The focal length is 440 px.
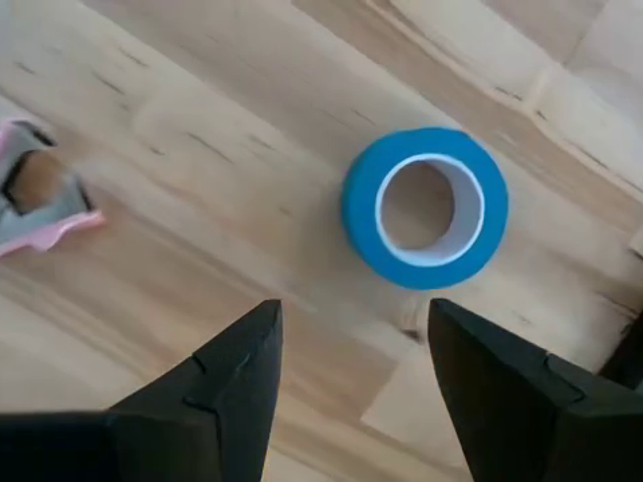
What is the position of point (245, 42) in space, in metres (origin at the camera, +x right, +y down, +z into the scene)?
(-0.029, -0.077, 0.168)

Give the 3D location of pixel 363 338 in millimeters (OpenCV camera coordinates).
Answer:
(19, 43, 194)

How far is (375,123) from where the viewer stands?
17.9 centimetres

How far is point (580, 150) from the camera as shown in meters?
0.19

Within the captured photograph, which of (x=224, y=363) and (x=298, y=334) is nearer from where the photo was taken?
(x=224, y=363)

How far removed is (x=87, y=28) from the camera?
0.529 feet

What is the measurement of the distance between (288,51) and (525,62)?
9.9 cm

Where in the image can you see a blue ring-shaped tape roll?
(425,208)

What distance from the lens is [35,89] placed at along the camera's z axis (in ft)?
0.53

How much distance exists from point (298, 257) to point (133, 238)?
0.07 metres

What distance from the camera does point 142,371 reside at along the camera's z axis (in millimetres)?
186

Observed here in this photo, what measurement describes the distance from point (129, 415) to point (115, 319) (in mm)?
161

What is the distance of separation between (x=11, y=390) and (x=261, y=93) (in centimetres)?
16.3

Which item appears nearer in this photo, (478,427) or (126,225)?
(478,427)

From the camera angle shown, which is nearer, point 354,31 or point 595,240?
point 354,31

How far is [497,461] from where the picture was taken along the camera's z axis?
74 millimetres

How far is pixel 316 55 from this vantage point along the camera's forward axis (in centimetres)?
17.2

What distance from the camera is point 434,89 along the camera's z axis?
179mm
